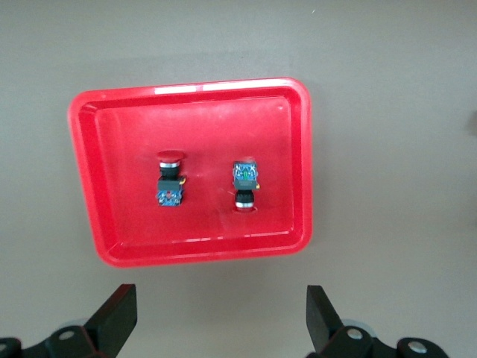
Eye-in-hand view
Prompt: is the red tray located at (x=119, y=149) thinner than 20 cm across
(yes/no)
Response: No.

